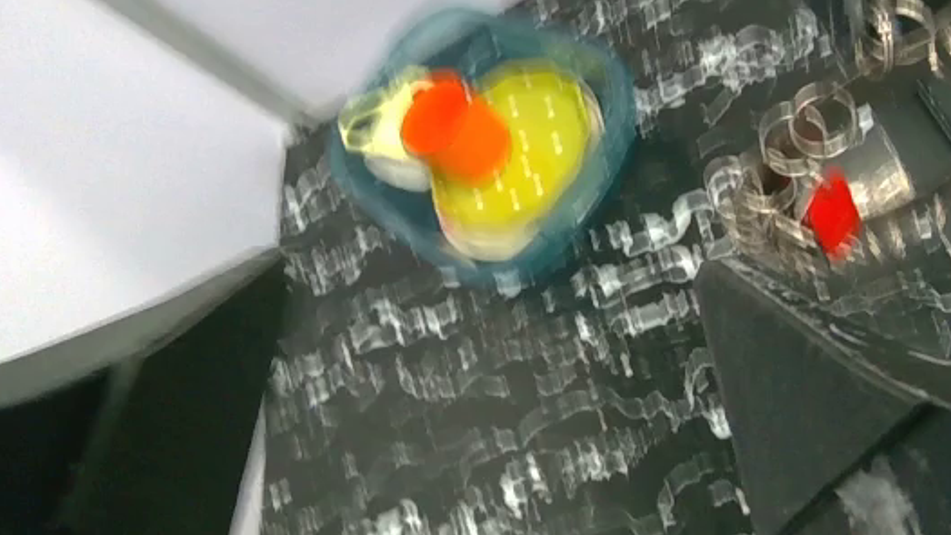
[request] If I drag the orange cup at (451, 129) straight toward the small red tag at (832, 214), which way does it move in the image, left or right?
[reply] right
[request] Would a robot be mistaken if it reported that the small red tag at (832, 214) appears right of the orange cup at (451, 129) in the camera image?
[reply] no
